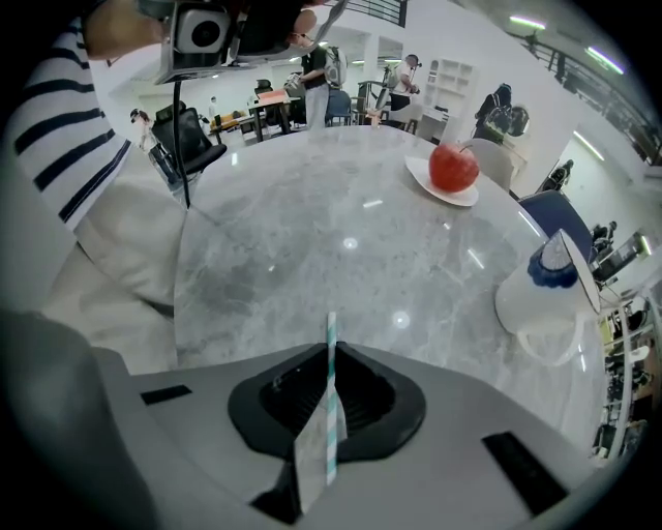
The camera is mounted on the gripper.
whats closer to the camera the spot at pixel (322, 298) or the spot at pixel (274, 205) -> The closer one is the spot at pixel (322, 298).
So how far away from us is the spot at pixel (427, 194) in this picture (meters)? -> About 0.210 m from the camera.
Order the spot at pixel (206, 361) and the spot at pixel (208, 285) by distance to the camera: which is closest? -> The closer one is the spot at pixel (206, 361).
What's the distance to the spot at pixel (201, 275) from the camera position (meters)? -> It's roughly 0.135 m from the lens.
